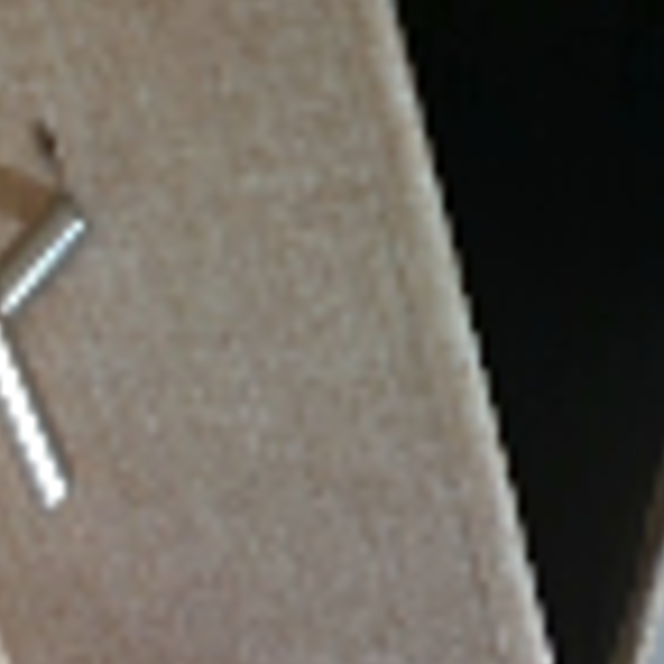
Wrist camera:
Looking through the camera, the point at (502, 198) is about 16.9in away.
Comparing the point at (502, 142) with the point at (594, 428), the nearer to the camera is the point at (594, 428).
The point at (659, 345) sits 14.2in from the camera.
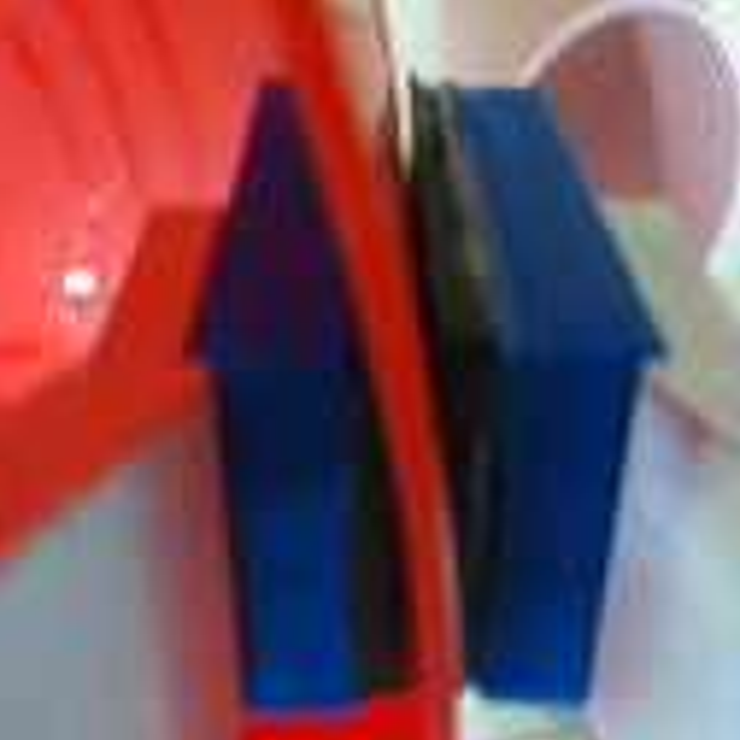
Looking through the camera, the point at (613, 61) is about 11.0in away.
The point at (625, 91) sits 10.9in from the camera.
